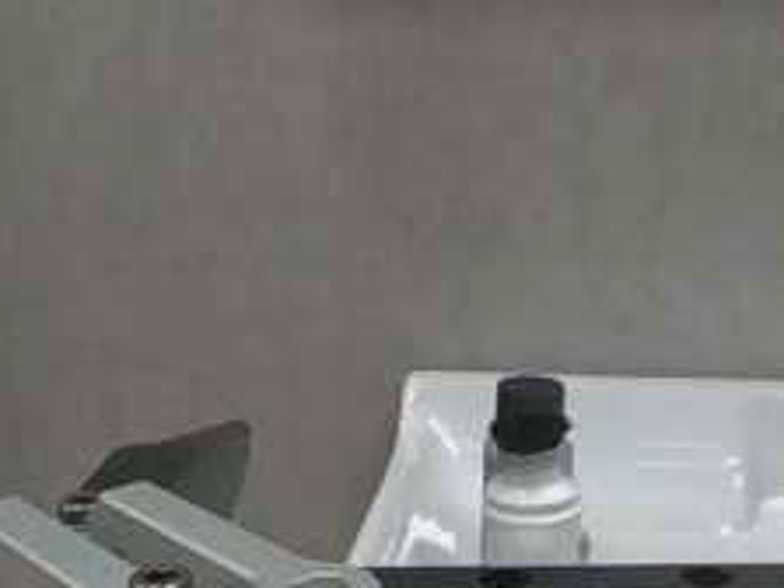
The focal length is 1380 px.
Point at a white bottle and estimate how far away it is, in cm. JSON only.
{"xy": [533, 498], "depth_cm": 51.5}
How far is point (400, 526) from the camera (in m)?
0.722
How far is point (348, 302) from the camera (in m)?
0.875
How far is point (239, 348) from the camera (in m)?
0.883
